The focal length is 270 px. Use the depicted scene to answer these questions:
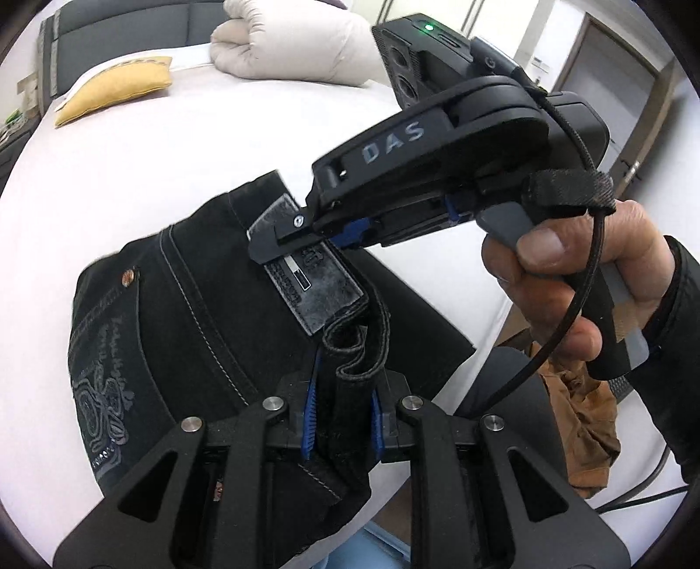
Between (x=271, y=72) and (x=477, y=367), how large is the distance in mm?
1064

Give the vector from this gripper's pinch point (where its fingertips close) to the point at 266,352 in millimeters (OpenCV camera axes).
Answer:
(-42, 3, 16)

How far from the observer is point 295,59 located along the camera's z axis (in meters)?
0.677

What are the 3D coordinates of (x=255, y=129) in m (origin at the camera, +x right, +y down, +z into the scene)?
(-0.170, -0.309, 0.449)

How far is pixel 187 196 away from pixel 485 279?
390mm

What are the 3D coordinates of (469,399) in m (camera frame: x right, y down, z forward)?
(0.111, 0.100, 0.200)

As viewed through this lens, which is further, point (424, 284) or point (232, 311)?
point (424, 284)

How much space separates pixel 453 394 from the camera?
7.87 inches

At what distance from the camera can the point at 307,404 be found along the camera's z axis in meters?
0.076

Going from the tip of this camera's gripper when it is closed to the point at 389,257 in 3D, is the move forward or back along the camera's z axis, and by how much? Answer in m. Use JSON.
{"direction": "forward", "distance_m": 0.155}

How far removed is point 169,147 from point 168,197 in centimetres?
17.6

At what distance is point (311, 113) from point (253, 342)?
635 millimetres

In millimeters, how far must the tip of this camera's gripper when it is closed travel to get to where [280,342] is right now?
39

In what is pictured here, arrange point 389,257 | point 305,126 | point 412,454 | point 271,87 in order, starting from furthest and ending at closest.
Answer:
point 271,87, point 305,126, point 389,257, point 412,454

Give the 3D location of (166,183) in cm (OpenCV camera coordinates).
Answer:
(-23.5, -13.7, 28.9)

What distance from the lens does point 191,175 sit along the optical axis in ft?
1.017

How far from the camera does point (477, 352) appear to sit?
23.4cm

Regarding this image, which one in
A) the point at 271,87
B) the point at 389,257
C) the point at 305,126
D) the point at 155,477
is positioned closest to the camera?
the point at 155,477

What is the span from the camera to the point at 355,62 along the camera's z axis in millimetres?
758

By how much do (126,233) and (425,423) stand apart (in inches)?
12.55

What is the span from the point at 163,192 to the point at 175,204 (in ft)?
0.132

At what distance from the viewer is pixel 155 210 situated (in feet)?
0.832

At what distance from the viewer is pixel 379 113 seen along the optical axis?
0.734 metres

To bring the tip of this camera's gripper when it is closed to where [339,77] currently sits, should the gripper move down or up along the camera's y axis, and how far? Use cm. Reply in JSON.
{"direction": "up", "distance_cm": 84.7}

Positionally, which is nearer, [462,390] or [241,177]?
[462,390]

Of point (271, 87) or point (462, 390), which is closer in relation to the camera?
point (462, 390)

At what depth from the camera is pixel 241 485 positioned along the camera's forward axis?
0.137 ft
